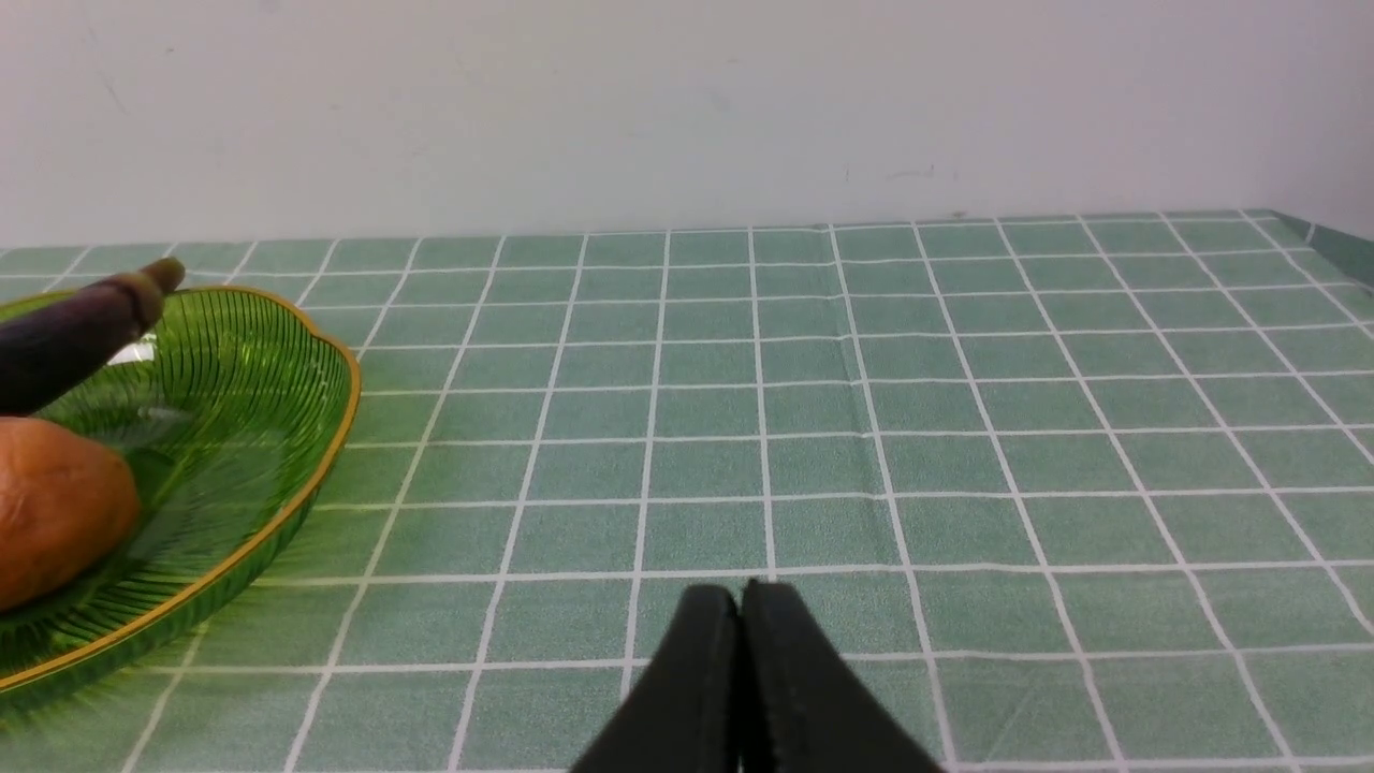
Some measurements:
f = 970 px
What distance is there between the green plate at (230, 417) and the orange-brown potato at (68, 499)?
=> 127 mm
